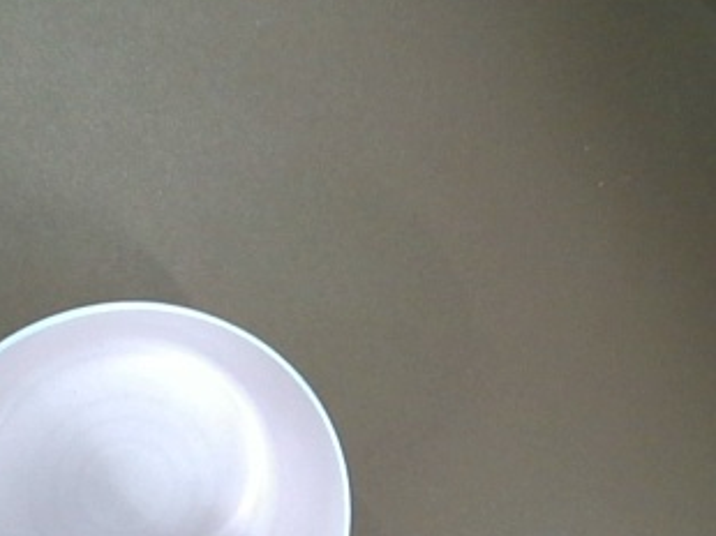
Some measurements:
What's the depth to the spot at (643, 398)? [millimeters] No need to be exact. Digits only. 342
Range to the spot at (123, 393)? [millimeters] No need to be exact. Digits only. 270
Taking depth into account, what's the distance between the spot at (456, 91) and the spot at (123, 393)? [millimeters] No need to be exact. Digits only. 152
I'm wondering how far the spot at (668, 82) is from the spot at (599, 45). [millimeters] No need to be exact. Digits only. 32
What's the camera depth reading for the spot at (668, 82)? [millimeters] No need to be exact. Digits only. 341
